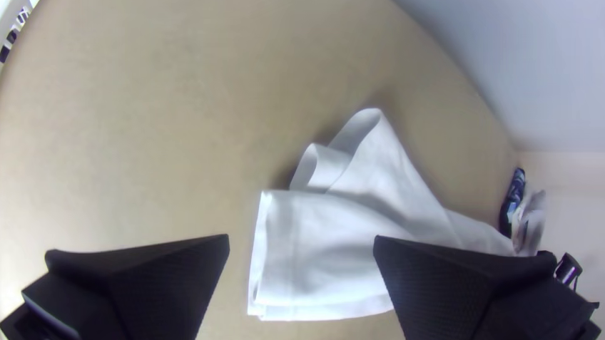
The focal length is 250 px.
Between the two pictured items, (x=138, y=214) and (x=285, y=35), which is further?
(x=285, y=35)

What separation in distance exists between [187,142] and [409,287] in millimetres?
154

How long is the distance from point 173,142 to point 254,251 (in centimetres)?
9.8

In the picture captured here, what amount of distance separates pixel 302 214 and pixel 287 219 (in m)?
0.012

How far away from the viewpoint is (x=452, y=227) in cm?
27.2

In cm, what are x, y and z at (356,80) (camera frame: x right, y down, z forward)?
(5.2, -8.7, 22.4)

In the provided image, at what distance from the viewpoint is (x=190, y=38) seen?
0.152 meters

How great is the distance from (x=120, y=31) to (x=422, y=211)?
32.5 cm

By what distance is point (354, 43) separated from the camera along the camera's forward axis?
0.735 feet

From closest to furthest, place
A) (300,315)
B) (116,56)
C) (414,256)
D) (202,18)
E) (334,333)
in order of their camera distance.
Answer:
1. (414,256)
2. (116,56)
3. (202,18)
4. (300,315)
5. (334,333)

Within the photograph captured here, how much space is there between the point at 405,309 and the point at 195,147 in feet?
0.509

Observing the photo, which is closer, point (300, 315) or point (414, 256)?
point (414, 256)

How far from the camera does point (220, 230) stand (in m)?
0.166

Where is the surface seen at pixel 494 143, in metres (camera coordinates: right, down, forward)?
(0.430, -0.064, 0.426)

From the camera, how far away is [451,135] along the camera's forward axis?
31.4 centimetres

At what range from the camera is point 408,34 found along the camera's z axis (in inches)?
10.61

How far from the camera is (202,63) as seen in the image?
0.518 feet

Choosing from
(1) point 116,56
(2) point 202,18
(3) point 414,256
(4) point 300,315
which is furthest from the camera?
(4) point 300,315

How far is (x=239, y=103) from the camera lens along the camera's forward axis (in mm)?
172

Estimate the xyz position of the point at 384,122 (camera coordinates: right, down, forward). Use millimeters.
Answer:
(69, -41, 197)

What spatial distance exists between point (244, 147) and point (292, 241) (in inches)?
3.05

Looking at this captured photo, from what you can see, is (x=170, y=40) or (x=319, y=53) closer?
(x=170, y=40)

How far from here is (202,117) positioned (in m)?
0.160
